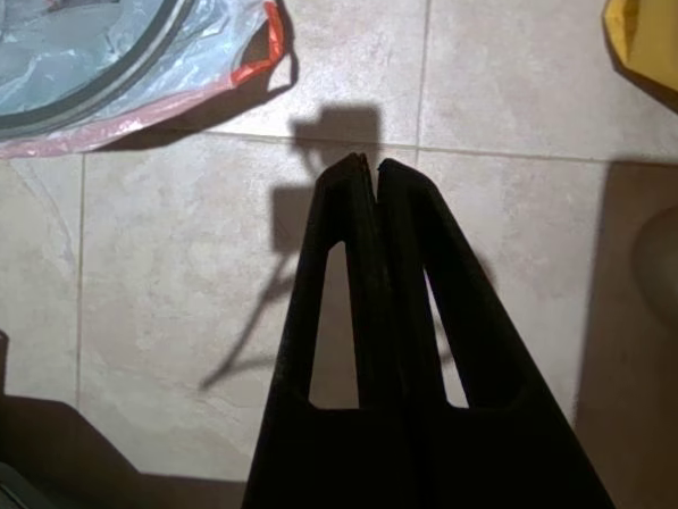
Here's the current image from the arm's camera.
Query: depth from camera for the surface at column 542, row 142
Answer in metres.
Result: 0.668
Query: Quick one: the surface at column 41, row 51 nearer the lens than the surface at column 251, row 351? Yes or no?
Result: Yes
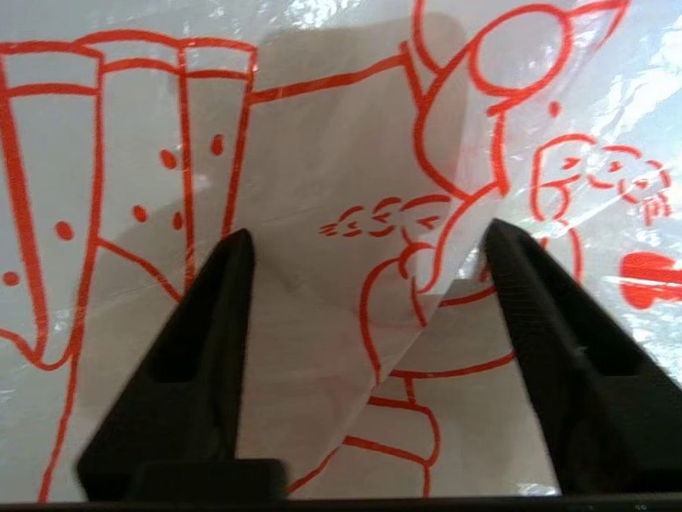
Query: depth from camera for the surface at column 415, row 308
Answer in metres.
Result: 0.133
